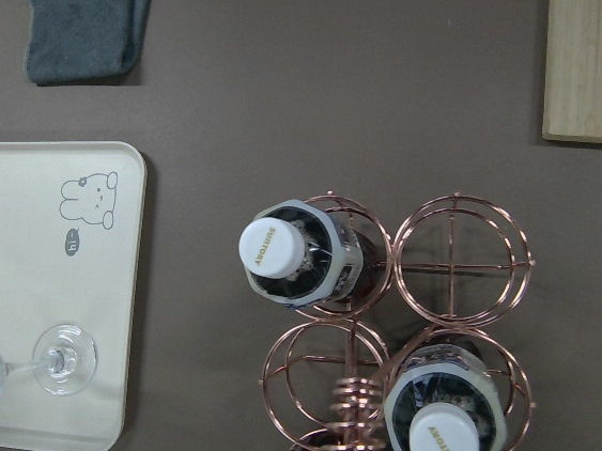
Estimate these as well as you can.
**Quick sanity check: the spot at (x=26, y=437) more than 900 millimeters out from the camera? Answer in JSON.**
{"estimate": false}

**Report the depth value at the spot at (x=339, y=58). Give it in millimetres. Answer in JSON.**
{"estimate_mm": 488}

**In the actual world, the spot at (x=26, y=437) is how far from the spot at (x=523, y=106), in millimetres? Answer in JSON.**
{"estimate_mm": 567}

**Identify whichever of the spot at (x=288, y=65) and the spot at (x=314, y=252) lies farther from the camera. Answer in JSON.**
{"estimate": "spot at (x=288, y=65)"}

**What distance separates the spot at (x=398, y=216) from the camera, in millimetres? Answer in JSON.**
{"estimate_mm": 455}

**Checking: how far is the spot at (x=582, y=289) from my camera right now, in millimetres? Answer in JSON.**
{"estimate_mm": 418}

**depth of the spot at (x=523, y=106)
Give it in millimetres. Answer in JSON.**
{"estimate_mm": 449}

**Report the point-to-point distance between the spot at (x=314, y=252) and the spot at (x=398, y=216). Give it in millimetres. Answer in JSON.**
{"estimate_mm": 173}

